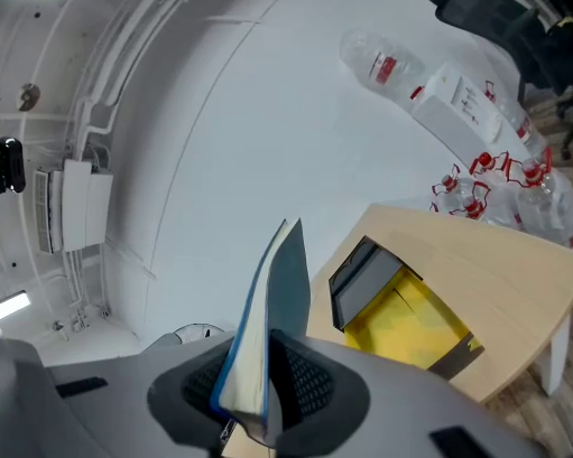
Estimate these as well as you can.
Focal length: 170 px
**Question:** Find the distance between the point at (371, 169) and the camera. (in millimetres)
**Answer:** It's about 939 millimetres away.

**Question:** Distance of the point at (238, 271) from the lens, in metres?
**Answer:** That's 1.22 metres.

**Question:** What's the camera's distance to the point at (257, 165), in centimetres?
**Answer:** Somewhere near 107 centimetres.

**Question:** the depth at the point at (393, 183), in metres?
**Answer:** About 0.92 metres from the camera.

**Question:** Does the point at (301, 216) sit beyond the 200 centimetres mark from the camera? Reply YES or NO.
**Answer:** NO

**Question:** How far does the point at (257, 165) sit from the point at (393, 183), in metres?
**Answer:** Approximately 0.83 metres.

